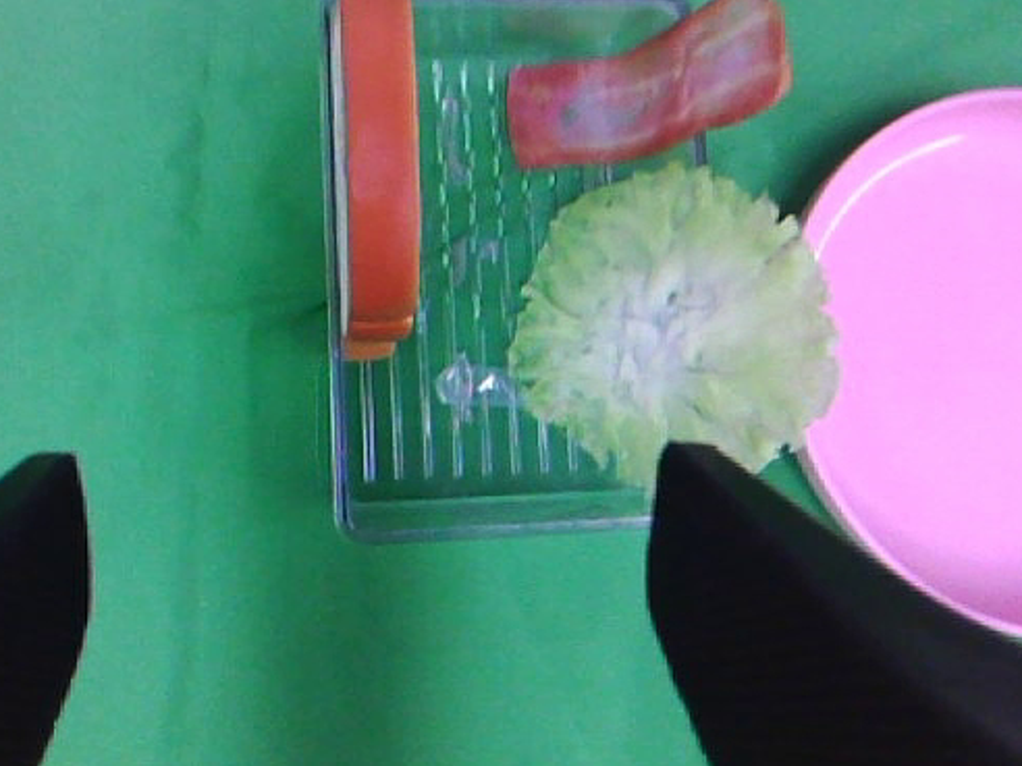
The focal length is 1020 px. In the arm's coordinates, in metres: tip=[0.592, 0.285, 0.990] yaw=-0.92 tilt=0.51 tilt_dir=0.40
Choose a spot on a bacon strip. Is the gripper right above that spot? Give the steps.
Bacon strip: pixel (713, 69)
Spot straight below the gripper: (250, 427)
Error right in the picture ≈ 0.150 m
Error up in the picture ≈ 0.125 m
Picture right, in the arm's axes = (cos(yaw), sin(yaw)) = (cos(-0.92), sin(-0.92)) = (0.606, -0.796)
Picture up, in the arm's axes = (-sin(yaw), cos(yaw)) = (0.796, 0.606)
Move = error right · picture right + error up · picture up = 0.150 · (0.606, -0.796) + 0.125 · (0.796, 0.606) = (0.190, -0.044) m
Target = tip + move = (0.592, 0.285) + (0.190, -0.044) = (0.782, 0.241) m
Distance to move = √(0.190² + (-0.044)²) = 0.195 m
Lined up (within 0.02 m)? 0.195 ≥ 0.02, so no
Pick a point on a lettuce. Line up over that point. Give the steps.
Lettuce: pixel (671, 322)
Spot straight below the gripper: (250, 427)
Error right in the picture ≈ 0.143 m
Error up in the picture ≈ 0.039 m
Picture right, in the arm's axes = (cos(yaw), sin(yaw)) = (cos(-0.92), sin(-0.92)) = (0.606, -0.796)
Picture up, in the arm's axes = (-sin(yaw), cos(yaw)) = (0.796, 0.606)
Move = error right · picture right + error up · picture up = 0.143 · (0.606, -0.796) + 0.039 · (0.796, 0.606) = (0.118, -0.090) m
Target = tip + move = (0.592, 0.285) + (0.118, -0.090) = (0.710, 0.195) m
Distance to move = √(0.118² + (-0.090)²) = 0.148 m
Lined up before the move (within 0.02 m)? 0.148 ≥ 0.02, so no
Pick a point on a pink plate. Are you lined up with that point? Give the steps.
Pink plate: pixel (917, 457)
Spot straight below the gripper: (250, 427)
Error right in the picture ≈ 0.257 m
Error up in the picture ≈ -0.008 m
Picture right, in the arm's axes = (cos(yaw), sin(yaw)) = (cos(-0.92), sin(-0.92)) = (0.606, -0.796)
Picture up, in the arm's axes = (-sin(yaw), cos(yaw)) = (0.796, 0.606)
Move = error right · picture right + error up · picture up = 0.257 · (0.606, -0.796) + (-0.008) · (0.796, 0.606) = (0.149, -0.209) m
Target = tip + move = (0.592, 0.285) + (0.149, -0.209) = (0.741, 0.076) m
Distance to move = √(0.149² + (-0.209)²) = 0.257 m
Lined up (within 0.02 m)? 0.257 ≥ 0.02, so no
